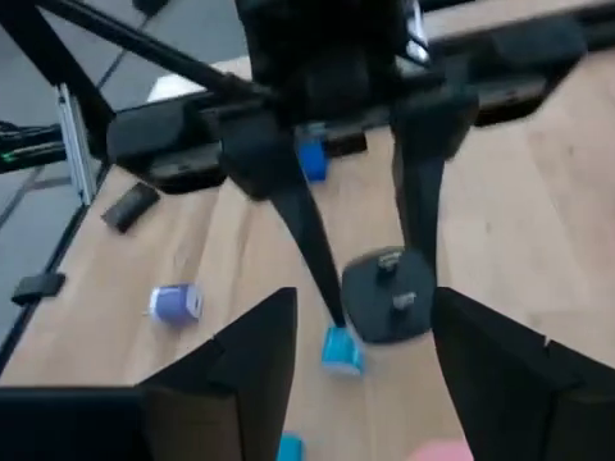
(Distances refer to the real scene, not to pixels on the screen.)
The straight-line distance between pixel (x=213, y=328) and pixel (x=446, y=304) is 29.9 centimetres.
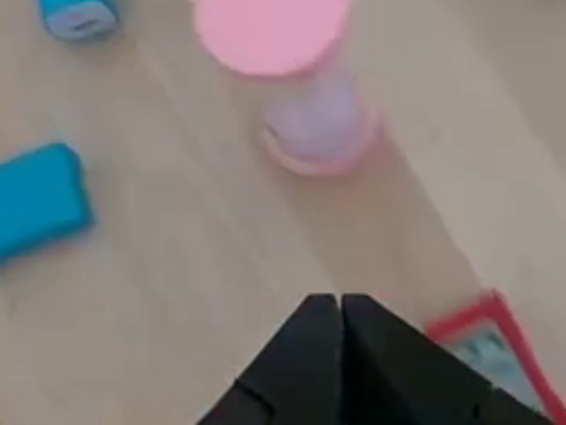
The straight-line distance between pixel (x=455, y=123) and pixel (x=14, y=301) is 18.6 centimetres.
